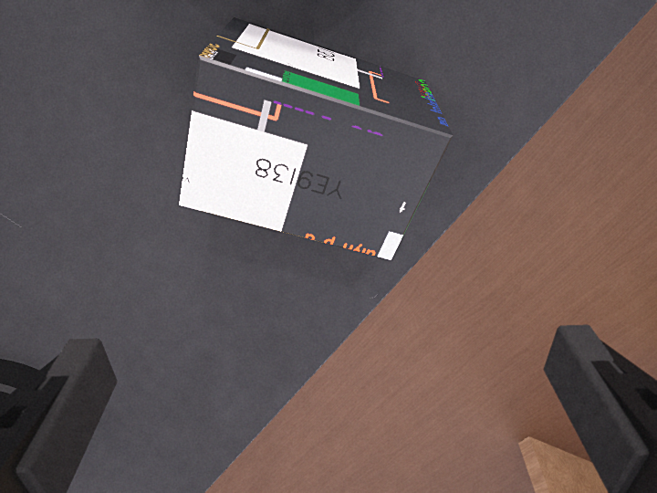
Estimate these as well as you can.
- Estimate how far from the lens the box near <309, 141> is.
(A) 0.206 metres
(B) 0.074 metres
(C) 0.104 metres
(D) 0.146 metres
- D
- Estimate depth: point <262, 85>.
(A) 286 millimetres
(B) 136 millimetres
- B
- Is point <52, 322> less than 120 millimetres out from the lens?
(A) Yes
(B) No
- B
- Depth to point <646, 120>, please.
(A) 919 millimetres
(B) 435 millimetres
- A
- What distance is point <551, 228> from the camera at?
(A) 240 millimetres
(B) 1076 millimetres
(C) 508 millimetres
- B
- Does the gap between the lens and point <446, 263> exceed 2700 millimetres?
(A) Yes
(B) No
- B
